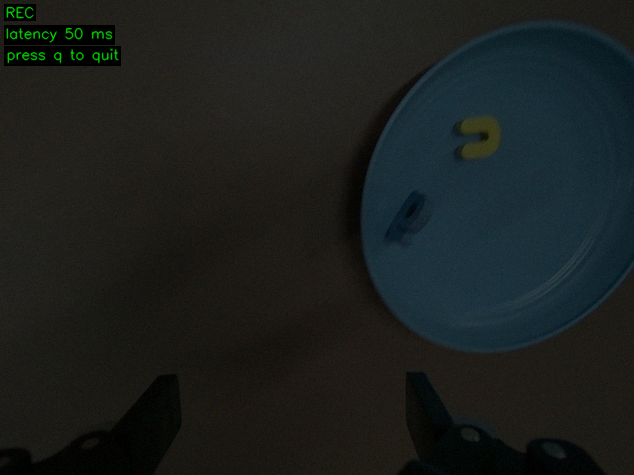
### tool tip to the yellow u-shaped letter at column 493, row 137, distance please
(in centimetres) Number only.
17.7

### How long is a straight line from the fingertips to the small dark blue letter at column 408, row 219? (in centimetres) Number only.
11.2

